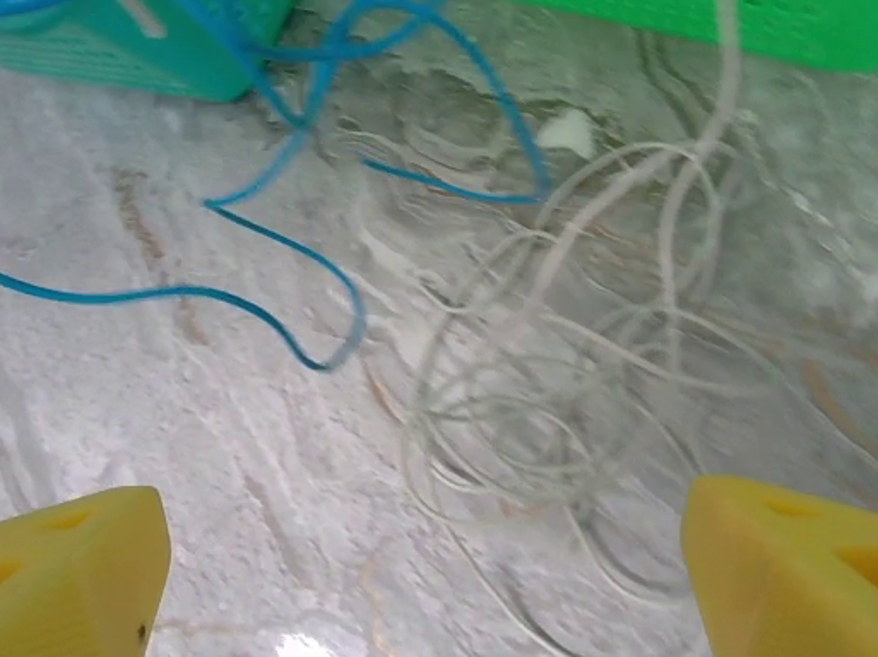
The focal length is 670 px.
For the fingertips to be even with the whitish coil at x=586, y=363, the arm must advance 102 mm.
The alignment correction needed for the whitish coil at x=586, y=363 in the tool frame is 51 mm to the right and 44 mm down.
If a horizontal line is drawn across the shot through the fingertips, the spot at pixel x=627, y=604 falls below it.
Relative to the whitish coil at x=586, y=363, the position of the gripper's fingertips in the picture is lower.
